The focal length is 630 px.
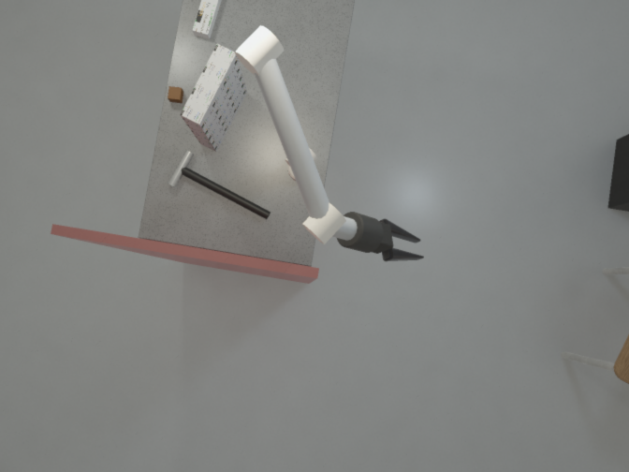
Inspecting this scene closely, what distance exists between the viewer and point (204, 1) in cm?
180.5

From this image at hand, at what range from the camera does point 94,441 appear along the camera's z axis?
98.15 inches

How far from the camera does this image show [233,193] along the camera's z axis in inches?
69.86

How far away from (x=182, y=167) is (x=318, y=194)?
72.9cm

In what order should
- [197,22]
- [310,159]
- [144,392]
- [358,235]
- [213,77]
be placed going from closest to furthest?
[310,159]
[358,235]
[213,77]
[197,22]
[144,392]

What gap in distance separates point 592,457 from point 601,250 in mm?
827

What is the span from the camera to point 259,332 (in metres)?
2.543

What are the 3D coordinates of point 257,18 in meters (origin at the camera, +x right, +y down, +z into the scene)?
(-0.167, -0.641, 1.841)

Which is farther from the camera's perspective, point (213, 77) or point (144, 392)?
point (144, 392)

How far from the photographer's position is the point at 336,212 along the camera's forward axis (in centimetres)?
118.2

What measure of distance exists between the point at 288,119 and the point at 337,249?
1.497 m

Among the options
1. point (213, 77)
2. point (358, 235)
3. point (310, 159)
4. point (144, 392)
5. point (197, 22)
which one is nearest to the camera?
point (310, 159)

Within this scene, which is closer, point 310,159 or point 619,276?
point 310,159

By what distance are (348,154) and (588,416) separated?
1424 mm

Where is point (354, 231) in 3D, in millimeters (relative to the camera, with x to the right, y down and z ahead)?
(78, -8, 1237)

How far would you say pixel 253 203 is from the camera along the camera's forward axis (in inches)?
69.83

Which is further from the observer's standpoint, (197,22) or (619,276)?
(619,276)

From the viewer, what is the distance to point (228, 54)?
1.515m

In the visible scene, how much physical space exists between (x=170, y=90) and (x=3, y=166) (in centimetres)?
119.9

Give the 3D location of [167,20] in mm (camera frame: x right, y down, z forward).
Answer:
(-626, -916, 2644)

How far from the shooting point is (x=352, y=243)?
124.3 cm

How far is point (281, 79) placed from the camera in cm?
109.4

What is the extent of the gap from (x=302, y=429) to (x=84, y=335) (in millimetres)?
962
